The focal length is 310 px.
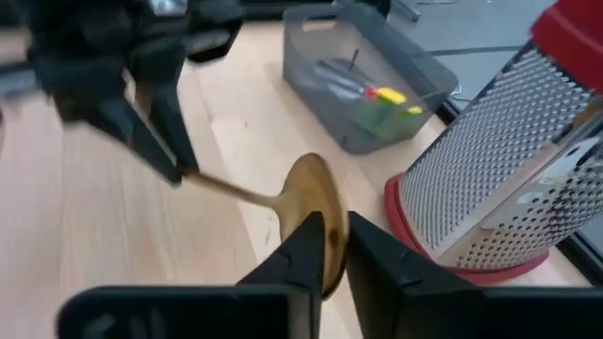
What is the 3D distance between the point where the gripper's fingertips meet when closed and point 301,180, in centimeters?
3.3

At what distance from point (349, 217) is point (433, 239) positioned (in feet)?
0.590

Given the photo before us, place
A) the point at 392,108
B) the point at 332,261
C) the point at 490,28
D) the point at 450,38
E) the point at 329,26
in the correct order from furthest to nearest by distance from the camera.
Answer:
the point at 490,28, the point at 450,38, the point at 329,26, the point at 392,108, the point at 332,261

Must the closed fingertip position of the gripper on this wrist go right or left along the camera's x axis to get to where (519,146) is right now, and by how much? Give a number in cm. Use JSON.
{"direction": "right", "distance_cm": 11.7}

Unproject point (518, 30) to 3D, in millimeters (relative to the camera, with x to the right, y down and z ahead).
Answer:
(2122, -1386, 2965)

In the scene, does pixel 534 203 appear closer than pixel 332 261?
No

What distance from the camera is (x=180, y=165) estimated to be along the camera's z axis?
18.6cm

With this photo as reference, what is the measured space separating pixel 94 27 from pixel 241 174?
17.6cm

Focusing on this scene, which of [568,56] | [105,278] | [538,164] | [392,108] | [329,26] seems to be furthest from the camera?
[329,26]

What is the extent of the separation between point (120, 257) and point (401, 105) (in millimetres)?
288

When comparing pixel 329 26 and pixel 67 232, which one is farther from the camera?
pixel 329 26

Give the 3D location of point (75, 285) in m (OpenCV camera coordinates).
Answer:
(-0.168, 0.085, 0.222)

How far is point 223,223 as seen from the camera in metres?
0.273

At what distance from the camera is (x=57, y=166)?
27.8 cm

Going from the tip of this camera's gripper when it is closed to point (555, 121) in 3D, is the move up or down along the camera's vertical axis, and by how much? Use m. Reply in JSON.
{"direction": "up", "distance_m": 0.045}

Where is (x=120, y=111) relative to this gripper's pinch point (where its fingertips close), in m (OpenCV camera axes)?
(-0.112, -0.052, 0.059)

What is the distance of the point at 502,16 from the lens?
10.211 feet

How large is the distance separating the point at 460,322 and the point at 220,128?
0.330 metres

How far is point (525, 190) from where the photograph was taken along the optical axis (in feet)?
0.611

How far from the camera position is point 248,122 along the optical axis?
1.166 ft

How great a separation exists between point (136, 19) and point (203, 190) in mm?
157

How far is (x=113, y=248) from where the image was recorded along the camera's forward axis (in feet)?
0.798

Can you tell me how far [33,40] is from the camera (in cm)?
15.5

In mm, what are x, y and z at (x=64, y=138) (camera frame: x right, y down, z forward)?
(-235, -32, 297)

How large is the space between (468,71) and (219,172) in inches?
100.97

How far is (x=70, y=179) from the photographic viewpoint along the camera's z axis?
0.272 metres

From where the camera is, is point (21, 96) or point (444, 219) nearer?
point (21, 96)
